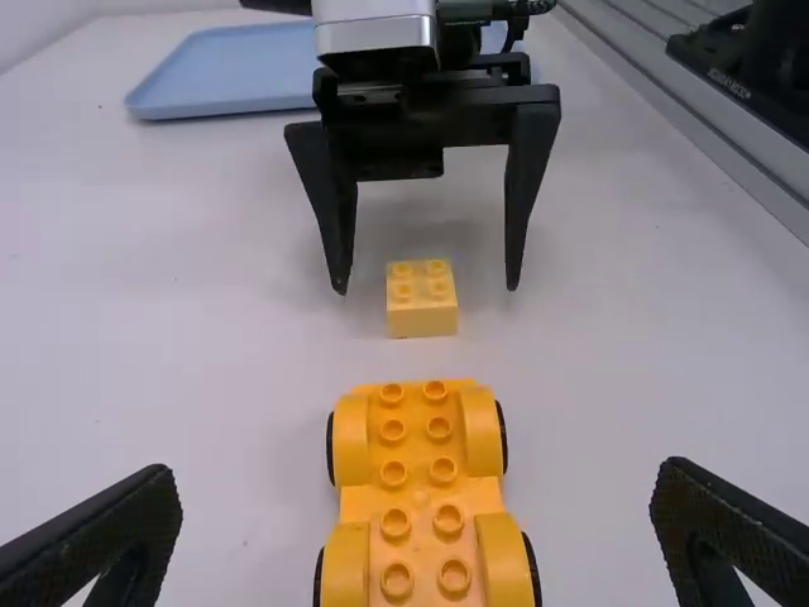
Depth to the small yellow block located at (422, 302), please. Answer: The small yellow block located at (422, 302) sits about 22.4 centimetres away.
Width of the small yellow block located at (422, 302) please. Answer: I'd estimate 3.2 centimetres.
